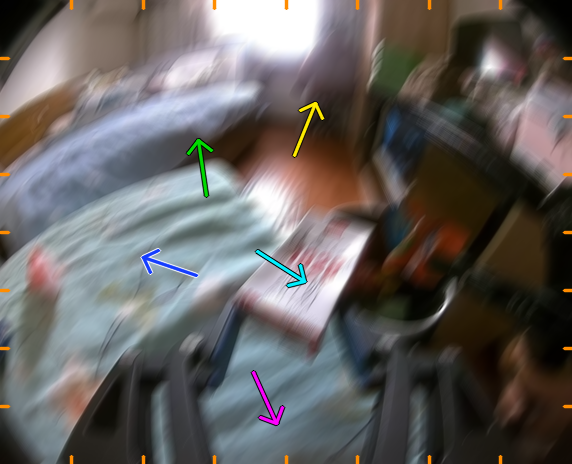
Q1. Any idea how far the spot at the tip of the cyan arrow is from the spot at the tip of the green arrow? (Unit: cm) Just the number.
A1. 91.4

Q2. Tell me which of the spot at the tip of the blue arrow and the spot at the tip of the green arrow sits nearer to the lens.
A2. spot at the tip of the blue arrow

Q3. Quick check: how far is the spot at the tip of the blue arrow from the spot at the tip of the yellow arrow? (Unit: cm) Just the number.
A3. 225.5

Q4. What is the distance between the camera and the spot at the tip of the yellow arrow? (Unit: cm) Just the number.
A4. 189.7

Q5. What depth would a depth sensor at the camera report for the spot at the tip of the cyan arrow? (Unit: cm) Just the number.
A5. 10.6

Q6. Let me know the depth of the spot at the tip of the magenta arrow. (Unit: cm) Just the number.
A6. 11.6

